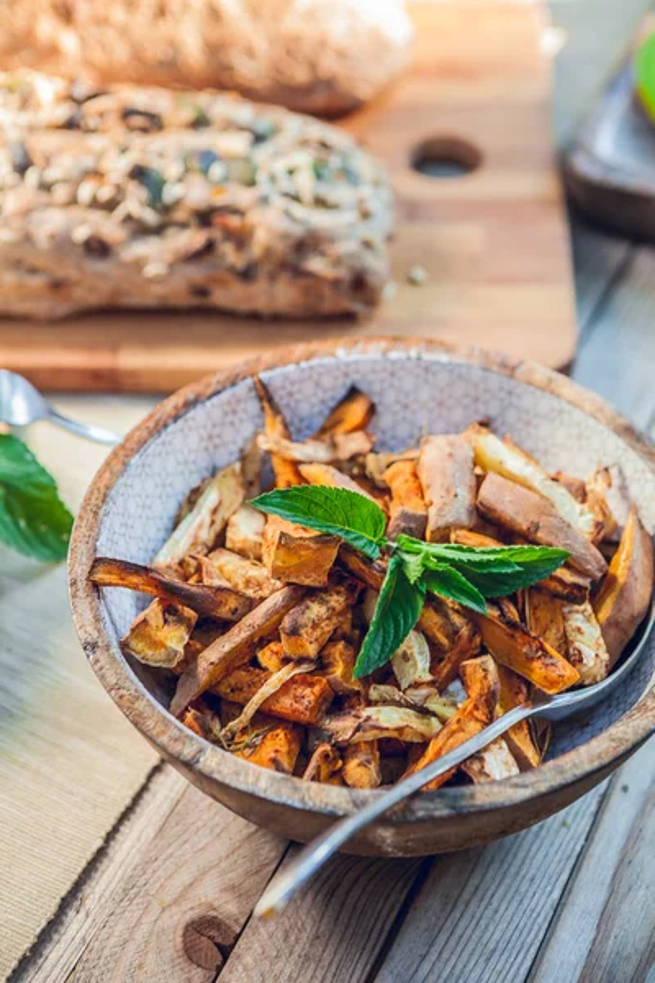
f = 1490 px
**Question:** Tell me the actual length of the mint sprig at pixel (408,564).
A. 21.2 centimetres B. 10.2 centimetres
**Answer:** B

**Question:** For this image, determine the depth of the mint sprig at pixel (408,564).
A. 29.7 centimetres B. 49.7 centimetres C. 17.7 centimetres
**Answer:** B

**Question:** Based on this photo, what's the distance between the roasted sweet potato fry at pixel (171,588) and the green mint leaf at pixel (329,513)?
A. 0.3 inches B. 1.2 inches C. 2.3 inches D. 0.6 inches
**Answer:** C

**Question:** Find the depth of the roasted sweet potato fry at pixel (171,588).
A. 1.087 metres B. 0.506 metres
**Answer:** B

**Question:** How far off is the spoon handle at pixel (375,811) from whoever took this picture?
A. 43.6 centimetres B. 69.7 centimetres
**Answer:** A

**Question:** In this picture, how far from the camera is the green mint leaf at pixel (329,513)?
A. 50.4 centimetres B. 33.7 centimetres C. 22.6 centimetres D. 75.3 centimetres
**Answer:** A

